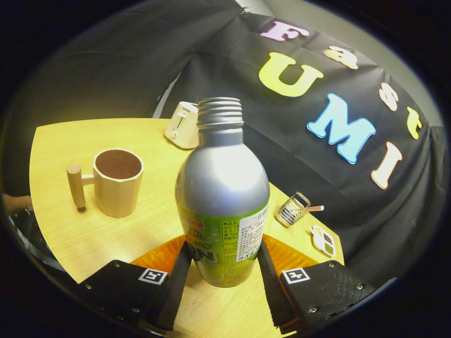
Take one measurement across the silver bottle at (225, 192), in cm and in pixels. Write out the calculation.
Real span: about 5.6 cm
Edges: (175, 184), (268, 200)
Apparent span = sqrt((268 - 175)^2 + (200 - 184)^2) = 94 px
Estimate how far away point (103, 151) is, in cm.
20.3
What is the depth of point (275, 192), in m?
0.63
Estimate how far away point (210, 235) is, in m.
0.09
